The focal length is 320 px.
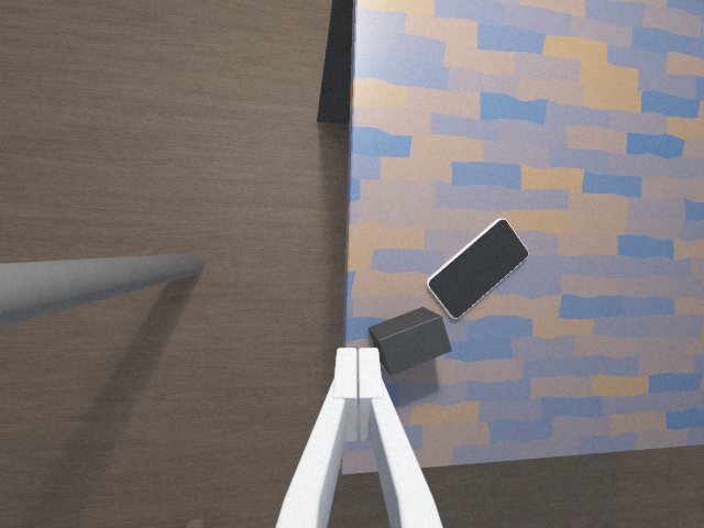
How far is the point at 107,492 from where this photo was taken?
1.295 meters

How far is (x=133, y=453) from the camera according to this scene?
1.303 meters

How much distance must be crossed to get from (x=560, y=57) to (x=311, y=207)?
39.47 inches

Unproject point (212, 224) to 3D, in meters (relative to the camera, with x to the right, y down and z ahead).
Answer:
(-0.566, -0.159, 1.305)

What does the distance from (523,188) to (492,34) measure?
23.1cm

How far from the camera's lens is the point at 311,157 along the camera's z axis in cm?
135.4

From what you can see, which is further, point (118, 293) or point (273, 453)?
point (273, 453)

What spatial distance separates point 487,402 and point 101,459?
155.0 cm

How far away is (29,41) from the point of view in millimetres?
1171

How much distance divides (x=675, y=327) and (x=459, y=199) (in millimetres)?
457

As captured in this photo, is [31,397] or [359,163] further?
[31,397]

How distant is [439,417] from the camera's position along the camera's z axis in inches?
19.43

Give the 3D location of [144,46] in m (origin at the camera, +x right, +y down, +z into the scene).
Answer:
(-0.796, -0.834, 1.232)

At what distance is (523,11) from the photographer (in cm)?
48.0

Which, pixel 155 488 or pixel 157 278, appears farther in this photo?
pixel 155 488

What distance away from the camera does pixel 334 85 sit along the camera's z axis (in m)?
1.043

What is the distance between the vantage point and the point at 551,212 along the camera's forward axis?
0.506 meters
